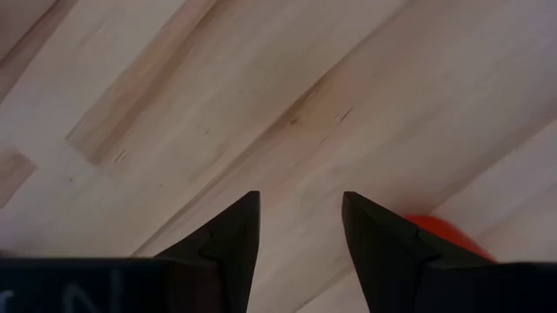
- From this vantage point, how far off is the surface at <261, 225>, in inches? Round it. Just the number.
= 9
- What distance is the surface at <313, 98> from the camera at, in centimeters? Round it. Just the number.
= 19
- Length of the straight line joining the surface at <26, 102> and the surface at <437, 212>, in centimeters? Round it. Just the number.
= 31
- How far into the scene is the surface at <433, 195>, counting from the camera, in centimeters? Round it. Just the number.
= 22
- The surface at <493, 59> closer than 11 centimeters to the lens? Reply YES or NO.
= NO
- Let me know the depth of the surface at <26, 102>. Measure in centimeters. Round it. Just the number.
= 18
